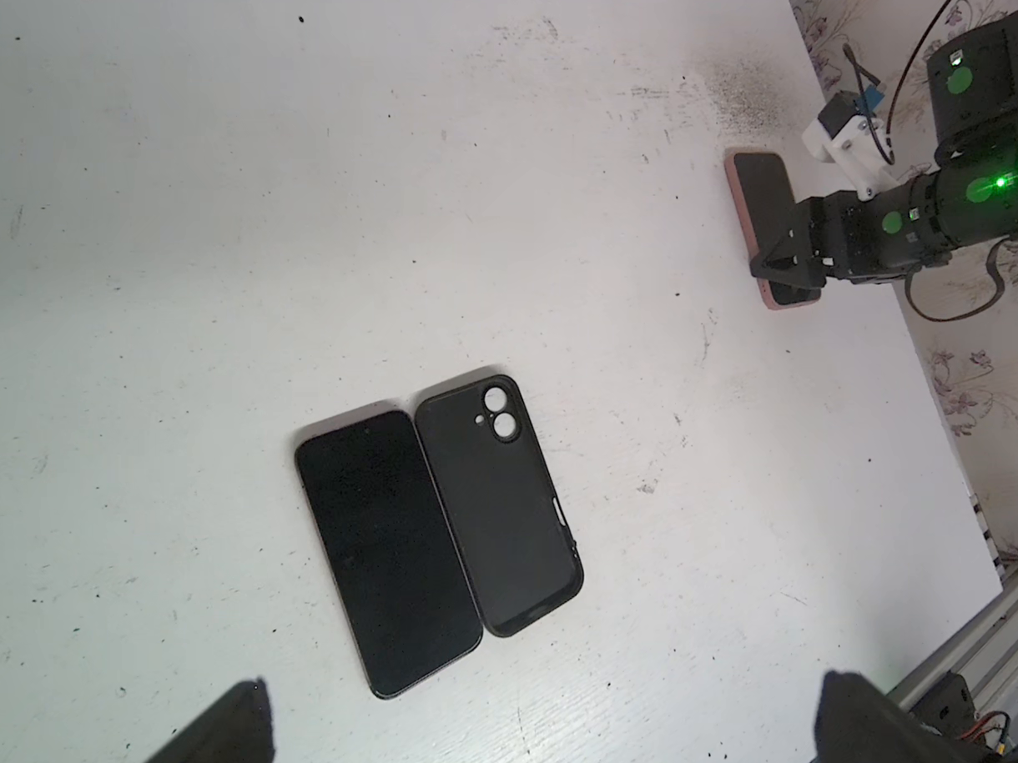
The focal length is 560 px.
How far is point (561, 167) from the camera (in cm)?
45.9
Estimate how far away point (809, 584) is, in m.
0.48
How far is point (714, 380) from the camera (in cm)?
48.4
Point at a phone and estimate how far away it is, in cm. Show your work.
Pixel: (363, 467)
Edges: (333, 573), (450, 534)
Apparent size = sqrt((450 - 333)^2 + (573 - 534)^2) = 123 px
Actual size ≈ 6.9 cm
Distance = focal length * actual size / apparent size = 560 * 6.9 / 123 = 31.4 cm
